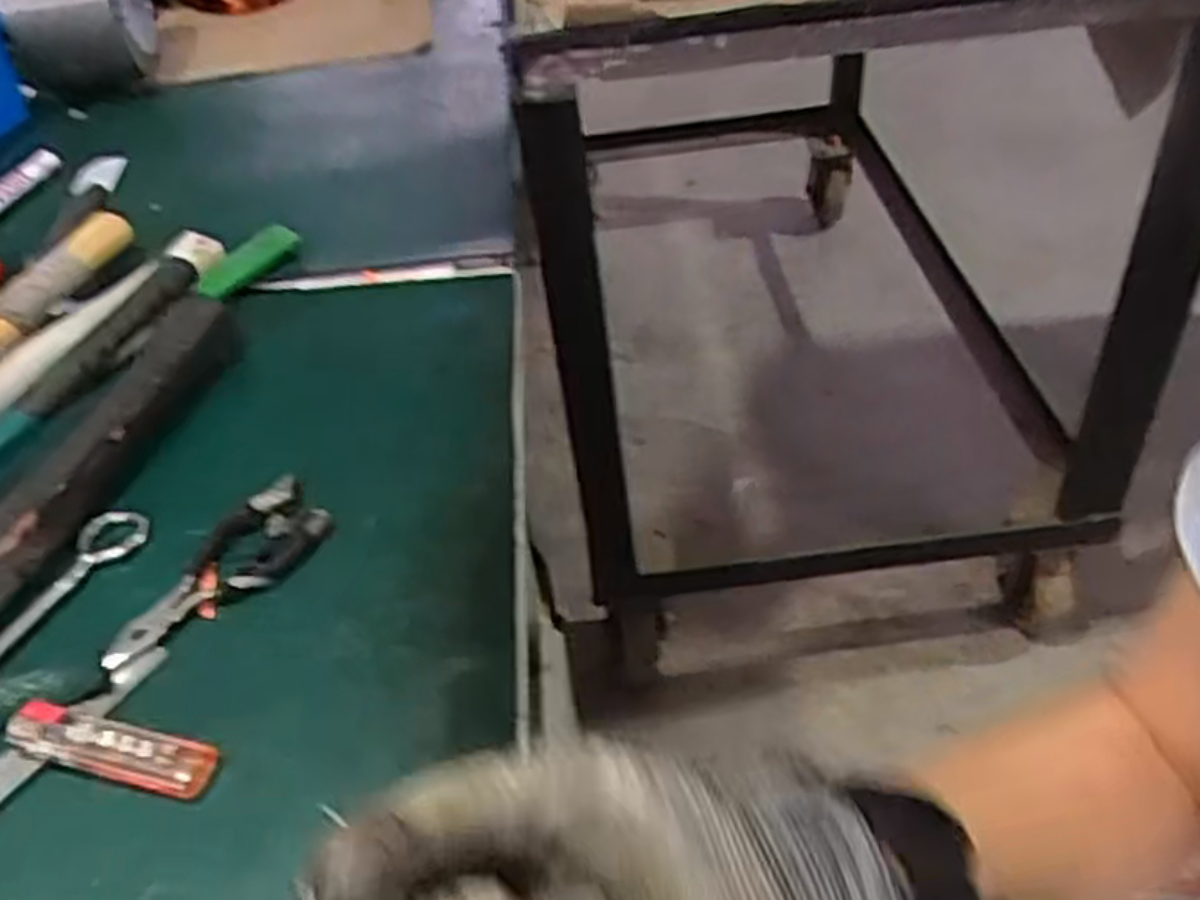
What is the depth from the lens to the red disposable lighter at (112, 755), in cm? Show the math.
Edges: (9, 723), (214, 777)
True size across the view ≈ 8.8 cm
Size in pixels = √((214 - 9)² + (777 - 723)²) = 212 px
Focal length ≈ 1040 px
Distance from the camera = focal length × true size / size in pixels = 1040 × 8.8 / 212 = 43.2 cm
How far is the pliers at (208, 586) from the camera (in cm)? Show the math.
Edges: (104, 672), (304, 499)
True size across the view ≈ 12.7 cm
Size in pixels = √((304 - 104)² + (672 - 499)²) = 264 px
Distance from the camera = focal length × true size / size in pixels = 1040 × 12.7 / 264 = 50.0 cm
